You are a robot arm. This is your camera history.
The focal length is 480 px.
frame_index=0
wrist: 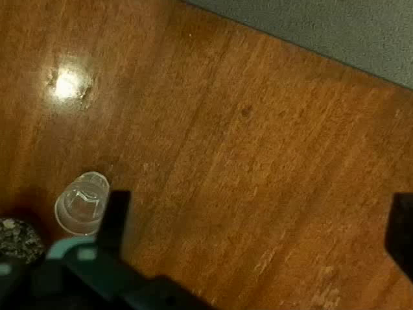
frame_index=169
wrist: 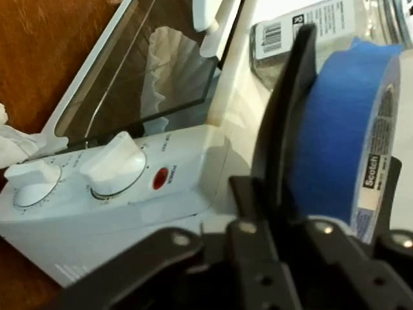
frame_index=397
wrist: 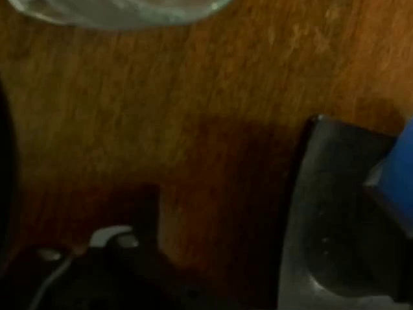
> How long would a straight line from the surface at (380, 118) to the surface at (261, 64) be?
approx. 86 millimetres
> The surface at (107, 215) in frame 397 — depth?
approx. 154 millimetres
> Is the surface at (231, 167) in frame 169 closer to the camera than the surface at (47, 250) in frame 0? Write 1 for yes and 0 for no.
1
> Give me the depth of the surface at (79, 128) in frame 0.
approx. 484 millimetres
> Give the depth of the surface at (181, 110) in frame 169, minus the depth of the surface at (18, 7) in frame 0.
-140 millimetres
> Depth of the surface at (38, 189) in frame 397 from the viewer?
approx. 139 millimetres
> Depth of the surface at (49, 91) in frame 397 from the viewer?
approx. 139 millimetres
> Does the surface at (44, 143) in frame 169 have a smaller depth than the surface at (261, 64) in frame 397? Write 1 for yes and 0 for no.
0
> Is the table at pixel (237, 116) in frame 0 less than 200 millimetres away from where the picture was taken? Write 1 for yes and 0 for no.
0
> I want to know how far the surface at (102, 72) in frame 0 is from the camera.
approx. 464 millimetres
